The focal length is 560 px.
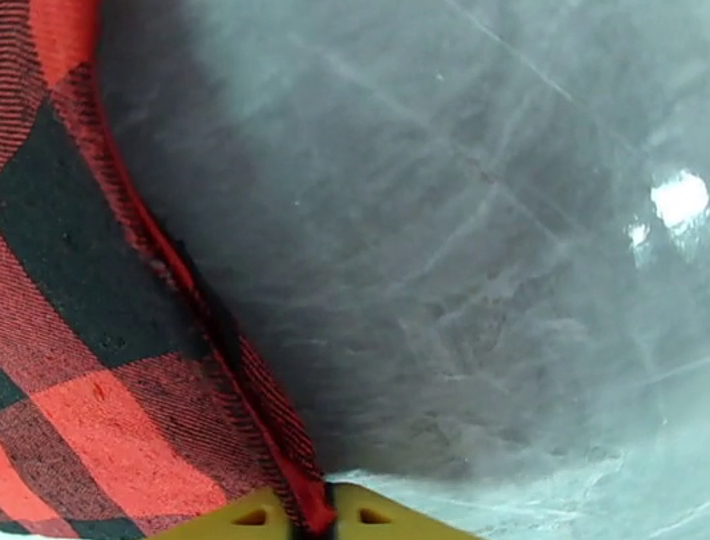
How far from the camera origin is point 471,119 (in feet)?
0.210

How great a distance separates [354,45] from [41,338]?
0.261 feet

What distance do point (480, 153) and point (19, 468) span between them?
0.479 ft

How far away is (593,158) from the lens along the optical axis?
2.48 inches

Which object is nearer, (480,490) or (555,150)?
(555,150)

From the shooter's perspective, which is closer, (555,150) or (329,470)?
(555,150)

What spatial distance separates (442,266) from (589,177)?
0.075 ft

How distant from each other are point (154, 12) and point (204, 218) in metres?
0.030

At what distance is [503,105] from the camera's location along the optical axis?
62mm

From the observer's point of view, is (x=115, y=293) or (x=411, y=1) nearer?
(x=411, y=1)

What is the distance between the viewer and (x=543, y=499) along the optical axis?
0.307 feet

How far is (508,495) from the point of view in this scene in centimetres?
9.5

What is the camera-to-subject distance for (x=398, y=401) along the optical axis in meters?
0.088

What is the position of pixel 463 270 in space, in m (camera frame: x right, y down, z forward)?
(0.014, 0.000, 0.074)

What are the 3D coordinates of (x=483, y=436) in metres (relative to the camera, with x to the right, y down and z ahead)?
(0.021, 0.028, 0.088)

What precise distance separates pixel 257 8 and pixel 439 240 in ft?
0.123

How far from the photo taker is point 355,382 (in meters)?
0.088

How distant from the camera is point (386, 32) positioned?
0.061m

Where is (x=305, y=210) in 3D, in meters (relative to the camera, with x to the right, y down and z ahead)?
(-0.007, -0.008, 0.075)

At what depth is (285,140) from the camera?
0.070 meters
